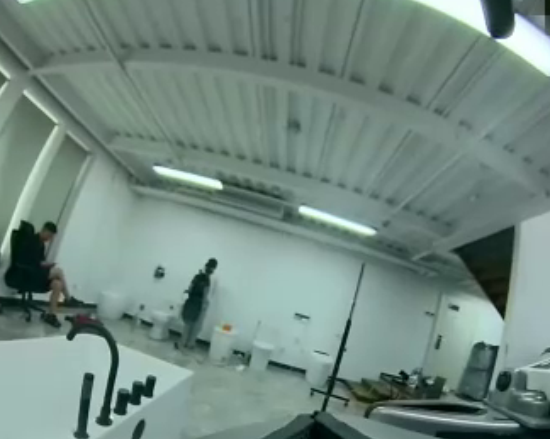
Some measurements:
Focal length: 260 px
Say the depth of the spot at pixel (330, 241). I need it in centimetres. around 464.1 centimetres
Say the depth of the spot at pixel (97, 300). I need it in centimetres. around 453.7 centimetres
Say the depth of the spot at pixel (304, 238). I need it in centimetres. around 498.5 centimetres
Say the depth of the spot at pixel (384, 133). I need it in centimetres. around 244.1 centimetres
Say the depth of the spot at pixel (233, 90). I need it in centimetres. around 260.7 centimetres
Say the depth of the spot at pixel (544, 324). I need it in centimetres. around 149.9 centimetres
